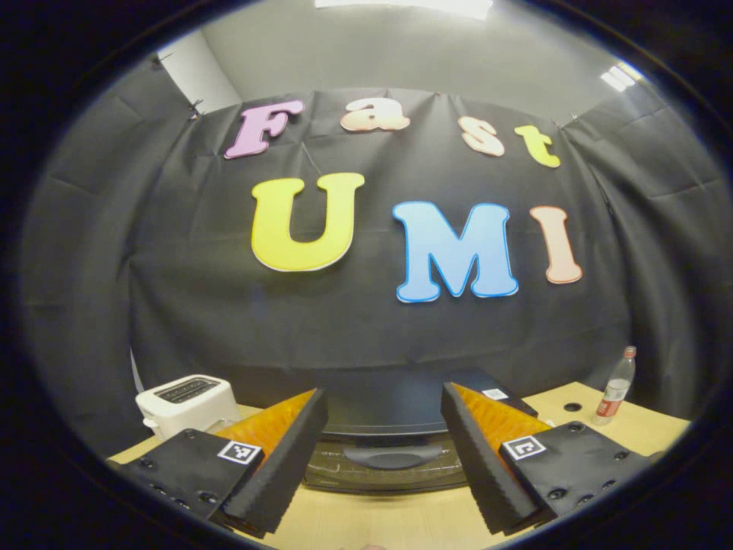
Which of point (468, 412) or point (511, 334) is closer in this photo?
point (468, 412)

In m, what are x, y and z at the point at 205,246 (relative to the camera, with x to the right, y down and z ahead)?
(-0.499, -0.102, 0.631)

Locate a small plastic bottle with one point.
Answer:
(614, 376)

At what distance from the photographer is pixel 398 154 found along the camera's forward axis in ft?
2.328

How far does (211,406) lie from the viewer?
1.108 feet

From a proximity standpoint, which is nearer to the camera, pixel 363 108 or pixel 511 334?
pixel 511 334

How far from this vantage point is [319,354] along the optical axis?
1.977 ft

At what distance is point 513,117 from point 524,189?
1.780 feet

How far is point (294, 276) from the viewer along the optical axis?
2.057 feet

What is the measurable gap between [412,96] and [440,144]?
1.241ft

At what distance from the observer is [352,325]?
0.617 metres

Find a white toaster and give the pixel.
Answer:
(186, 399)

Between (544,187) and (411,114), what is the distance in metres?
0.613

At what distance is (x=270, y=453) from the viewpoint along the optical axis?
0.065 meters

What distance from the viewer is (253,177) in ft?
2.277

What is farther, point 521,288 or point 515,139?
point 515,139

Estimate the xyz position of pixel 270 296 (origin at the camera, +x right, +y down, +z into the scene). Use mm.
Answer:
(-257, 65, 617)

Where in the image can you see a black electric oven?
[385, 468]

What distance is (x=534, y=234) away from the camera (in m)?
0.666

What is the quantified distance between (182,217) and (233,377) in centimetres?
62.5
